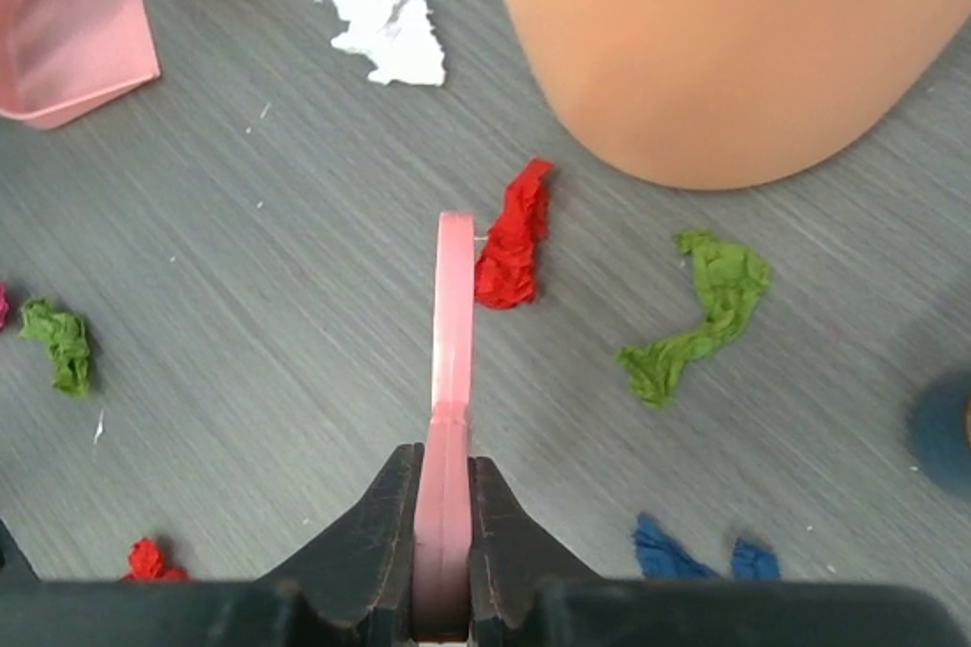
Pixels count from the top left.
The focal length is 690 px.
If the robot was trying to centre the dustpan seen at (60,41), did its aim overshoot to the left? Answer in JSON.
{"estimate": "no"}
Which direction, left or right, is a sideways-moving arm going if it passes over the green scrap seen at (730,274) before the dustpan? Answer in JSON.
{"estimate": "left"}
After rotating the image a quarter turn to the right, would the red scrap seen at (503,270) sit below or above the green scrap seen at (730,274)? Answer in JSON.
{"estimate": "above"}
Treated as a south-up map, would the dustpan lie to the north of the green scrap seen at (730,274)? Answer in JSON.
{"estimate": "no"}
